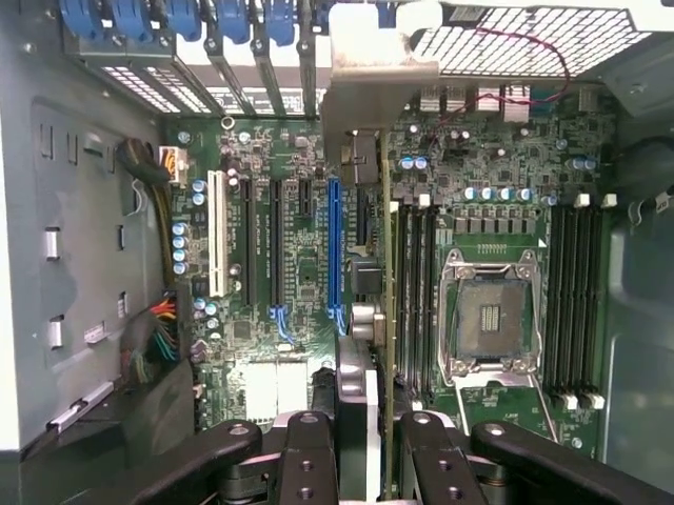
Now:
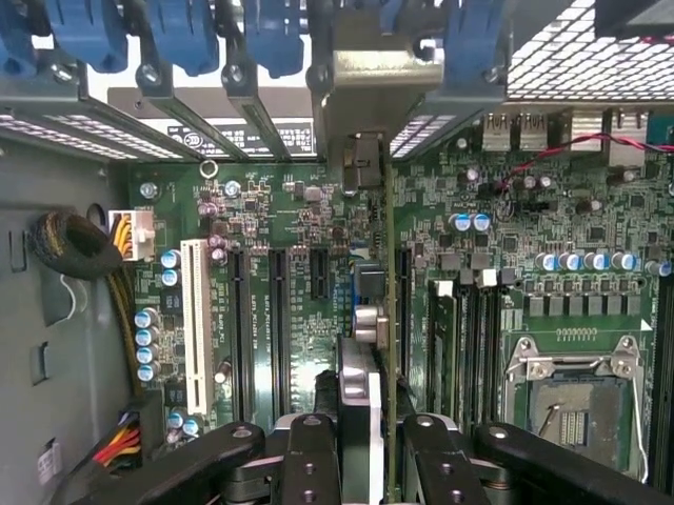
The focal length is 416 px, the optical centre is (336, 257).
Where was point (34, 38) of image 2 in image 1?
[152, 22]
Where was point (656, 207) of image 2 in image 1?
[548, 157]
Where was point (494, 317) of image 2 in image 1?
[431, 233]
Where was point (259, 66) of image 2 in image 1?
[271, 40]
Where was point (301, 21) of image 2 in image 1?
[294, 17]
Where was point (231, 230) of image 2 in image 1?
[242, 167]
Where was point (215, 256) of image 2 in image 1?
[231, 182]
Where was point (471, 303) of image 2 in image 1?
[414, 223]
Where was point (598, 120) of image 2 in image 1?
[497, 90]
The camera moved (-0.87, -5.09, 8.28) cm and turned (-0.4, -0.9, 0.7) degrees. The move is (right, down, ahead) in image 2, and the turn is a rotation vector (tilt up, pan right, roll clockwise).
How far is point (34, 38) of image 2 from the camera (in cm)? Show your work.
Same point in image 1: (152, 22)
Lens distortion: small
With the camera's turn undone = (152, 22) rotated by (0.4, 0.9, -0.7) degrees = (156, 22)
Disparity in x = 156 - 34 = 122 px
Pixels from centre = 156 - 336 = -180 px
Depth = (focal length * move right - pixels from centre * move ahead) / disparity = (416 * (-0.87) - (-180) * 8.28) / 122 = (-361.92 - (-1490.4)) / 122 = 1128.48 / 122 = 9.2 cm
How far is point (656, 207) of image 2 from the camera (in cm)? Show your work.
Same point in image 1: (548, 157)
Lens distortion: small
With the camera's turn undone = (548, 157) rotated by (0.4, 0.9, -0.7) degrees = (555, 150)
Disparity in x = 555 - 656 = -101 px
Pixels from centre = 555 - 336 = 219 px
Depth = (focal length * move right - pixels from centre * move ahead) / disparity = (416 * (-0.87) - 219 * 8.28) / (-101) = (-361.92 - 1813.32) / (-101) = -2175.24 / (-101) = 21.5 cm
